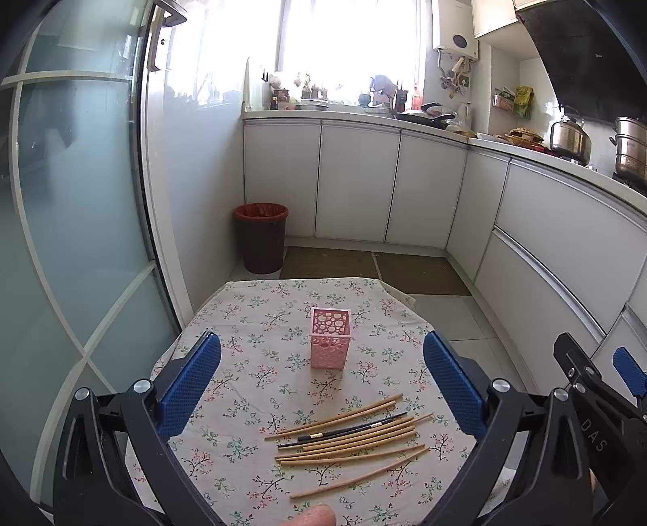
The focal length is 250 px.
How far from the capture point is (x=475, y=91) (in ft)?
4.027

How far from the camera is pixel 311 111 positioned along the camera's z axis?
104.0 cm

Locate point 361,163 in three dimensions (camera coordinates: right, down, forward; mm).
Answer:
(192, -514, 1182)

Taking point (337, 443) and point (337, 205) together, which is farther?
point (337, 205)

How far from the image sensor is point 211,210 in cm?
91.1

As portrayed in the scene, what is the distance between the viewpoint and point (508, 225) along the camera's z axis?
81.8 cm

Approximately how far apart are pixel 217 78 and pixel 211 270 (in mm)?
790

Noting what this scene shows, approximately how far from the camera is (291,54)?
4.455ft

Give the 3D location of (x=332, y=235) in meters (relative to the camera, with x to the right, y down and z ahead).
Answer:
(0.047, -0.165, 1.406)

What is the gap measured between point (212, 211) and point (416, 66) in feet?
5.835

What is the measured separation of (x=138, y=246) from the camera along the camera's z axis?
1.237ft

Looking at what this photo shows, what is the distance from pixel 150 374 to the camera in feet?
1.270

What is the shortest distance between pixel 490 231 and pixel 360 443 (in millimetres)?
1037

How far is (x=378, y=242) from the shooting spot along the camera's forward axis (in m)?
1.420

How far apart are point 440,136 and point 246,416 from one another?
138.8 centimetres

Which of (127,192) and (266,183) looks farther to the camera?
(266,183)
